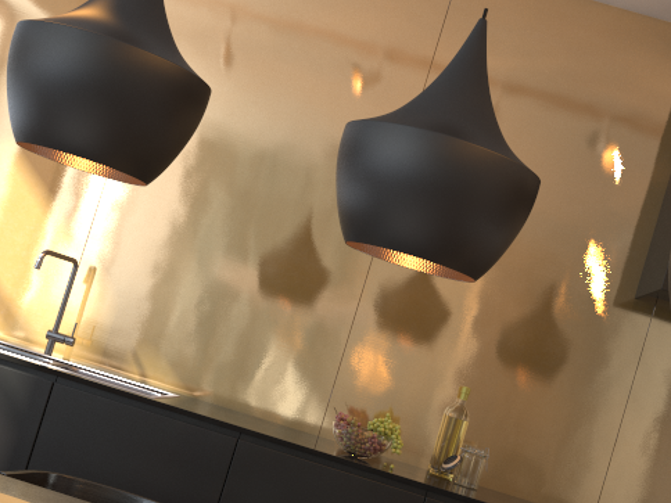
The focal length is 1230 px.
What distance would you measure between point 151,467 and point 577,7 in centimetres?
237

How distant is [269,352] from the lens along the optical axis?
15.3ft

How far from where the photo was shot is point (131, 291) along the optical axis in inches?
185

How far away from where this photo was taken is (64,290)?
15.5ft

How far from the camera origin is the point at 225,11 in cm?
480

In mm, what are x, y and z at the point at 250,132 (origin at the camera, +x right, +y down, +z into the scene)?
(-328, -457, 4748)

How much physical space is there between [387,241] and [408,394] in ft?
7.71

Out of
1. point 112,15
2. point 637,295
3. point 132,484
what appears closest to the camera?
point 112,15

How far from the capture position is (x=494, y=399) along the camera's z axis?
4588mm

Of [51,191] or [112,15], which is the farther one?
[51,191]

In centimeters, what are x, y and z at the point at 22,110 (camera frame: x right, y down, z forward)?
(-61, -27, 240)

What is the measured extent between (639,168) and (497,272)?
0.67 m

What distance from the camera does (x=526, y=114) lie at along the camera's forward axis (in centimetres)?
470

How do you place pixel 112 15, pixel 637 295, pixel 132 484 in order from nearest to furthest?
pixel 112 15
pixel 132 484
pixel 637 295

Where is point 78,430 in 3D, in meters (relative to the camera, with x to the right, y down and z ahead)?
(-0.83, 0.58, 3.95)

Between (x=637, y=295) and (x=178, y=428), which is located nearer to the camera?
(x=178, y=428)

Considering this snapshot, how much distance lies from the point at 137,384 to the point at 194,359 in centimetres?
28

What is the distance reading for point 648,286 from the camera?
14.4 feet

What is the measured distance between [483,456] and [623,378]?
0.68m

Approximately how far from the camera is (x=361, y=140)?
236cm

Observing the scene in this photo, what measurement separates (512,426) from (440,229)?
7.95 ft

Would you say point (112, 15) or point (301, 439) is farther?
point (301, 439)

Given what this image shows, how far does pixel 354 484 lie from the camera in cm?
389
